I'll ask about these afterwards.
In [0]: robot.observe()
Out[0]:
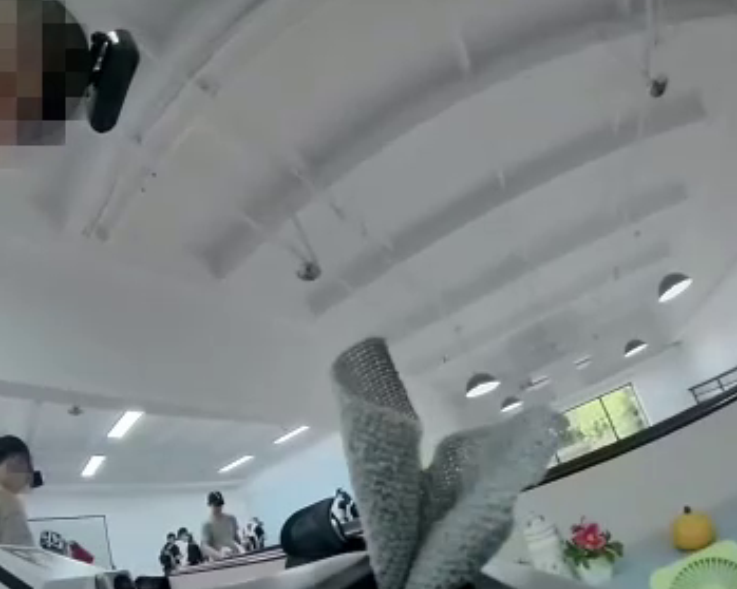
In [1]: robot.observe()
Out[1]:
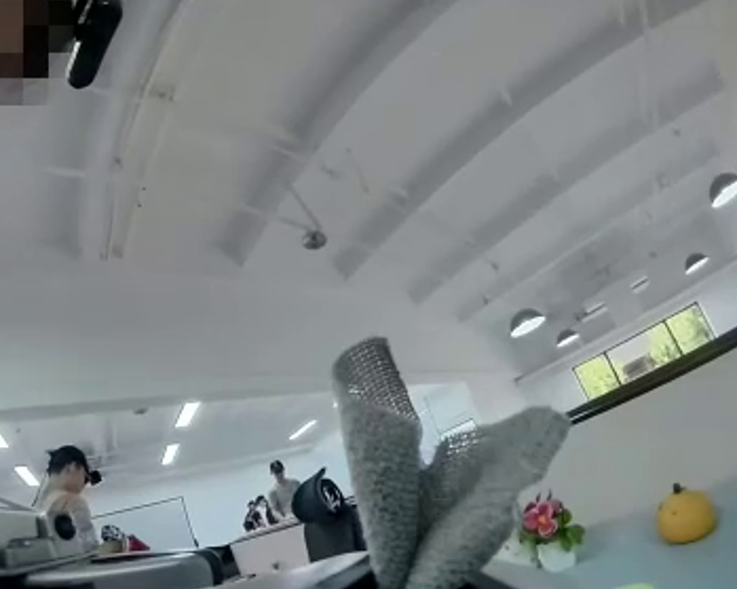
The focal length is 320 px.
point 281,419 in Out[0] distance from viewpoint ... 3.03 metres
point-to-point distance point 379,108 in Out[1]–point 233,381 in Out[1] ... 2.63 metres
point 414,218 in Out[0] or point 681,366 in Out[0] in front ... Point 414,218 in Out[0]
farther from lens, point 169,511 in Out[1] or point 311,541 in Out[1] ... Point 169,511 in Out[1]
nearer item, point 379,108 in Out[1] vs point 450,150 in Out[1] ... Point 379,108 in Out[1]
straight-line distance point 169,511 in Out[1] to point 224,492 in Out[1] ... 2.66 metres
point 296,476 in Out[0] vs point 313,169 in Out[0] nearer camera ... Point 313,169 in Out[0]
